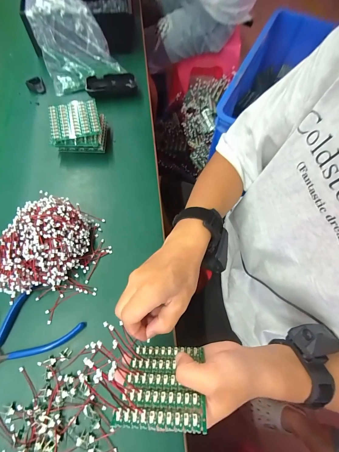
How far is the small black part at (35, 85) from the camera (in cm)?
50.5
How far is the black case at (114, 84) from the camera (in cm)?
51.8
